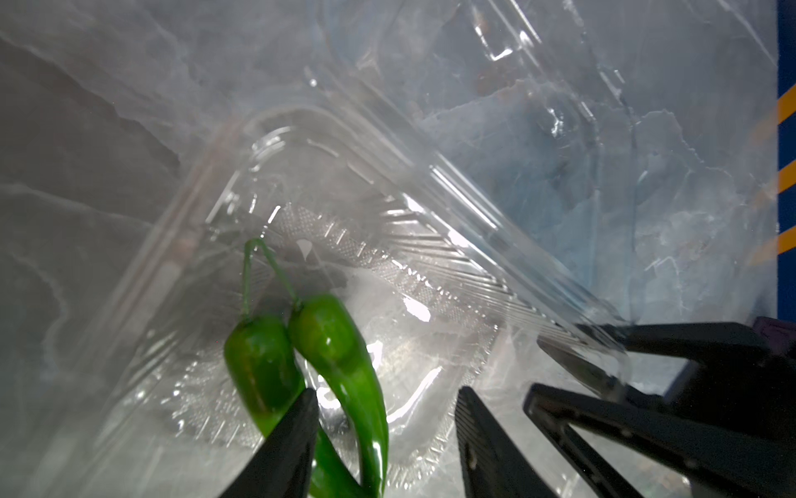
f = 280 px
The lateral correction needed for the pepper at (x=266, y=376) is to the left.
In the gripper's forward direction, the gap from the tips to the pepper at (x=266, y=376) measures 0.6 centimeters.
